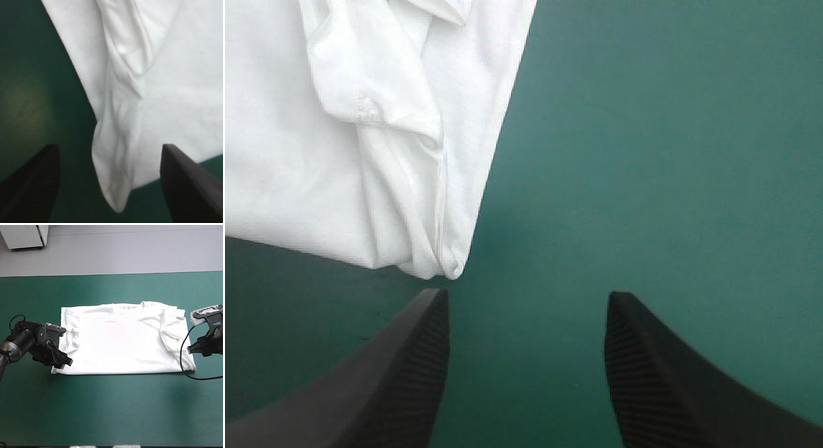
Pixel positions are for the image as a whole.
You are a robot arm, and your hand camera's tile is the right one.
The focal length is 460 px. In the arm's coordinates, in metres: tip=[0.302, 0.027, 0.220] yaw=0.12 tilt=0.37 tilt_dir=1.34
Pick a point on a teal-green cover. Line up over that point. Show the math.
Teal-green cover: pixel (673, 141)
Spot straight below the gripper: (491, 256)
Error right in the picture ≈ 0.107 m
Error up in the picture ≈ 0.069 m
Picture right, in the arm's axes = (cos(yaw), sin(yaw)) = (cos(0.12), sin(0.12)) = (0.993, 0.120)
Picture up, in the arm's axes = (-sin(yaw), cos(yaw)) = (-0.120, 0.993)
Move = error right × picture right + error up × picture up = 0.107 × (0.993, 0.120) + 0.069 × (-0.120, 0.993) = (0.098, 0.081) m
New position = tip + move = (0.302, 0.027) + (0.098, 0.081) = (0.400, 0.108) m
Length of the move = √(0.098² + 0.081²) = 0.127 m
Lined up already (within 0.02 m)? 0.127 ≥ 0.02, so no
